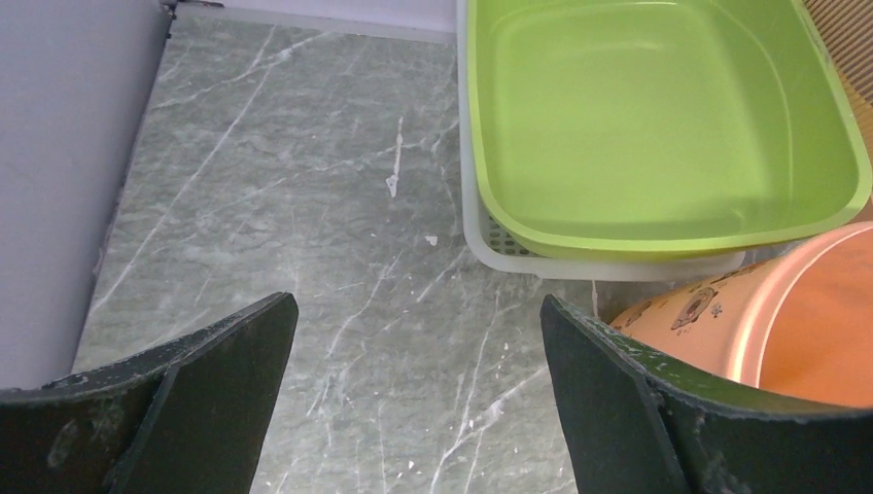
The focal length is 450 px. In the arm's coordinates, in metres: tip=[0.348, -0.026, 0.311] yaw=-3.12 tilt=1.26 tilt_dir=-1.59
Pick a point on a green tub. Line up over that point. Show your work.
Green tub: at (668, 144)
Going straight down, the gripper lands at: (392, 379)
Error right in the picture: about 0.255 m
Error up in the picture: about 0.215 m
Picture right, in the arm's axes = (cos(yaw), sin(yaw)) = (cos(-3.12), sin(-3.12)) = (-1.000, -0.022)
Picture up, in the arm's axes = (-sin(yaw), cos(yaw)) = (0.022, -1.000)
Move = error right * picture right + error up * picture up = 0.255 * (-1.000, -0.022) + 0.215 * (0.022, -1.000) = (-0.250, -0.221) m
Target = tip + move = (0.348, -0.026) + (-0.250, -0.221) = (0.098, -0.247) m
Length of the move = sqrt((-0.250)^2 + (-0.221)^2) = 0.334 m
Lined up to begin with (within 0.02 m)? 0.334 >= 0.02, so no
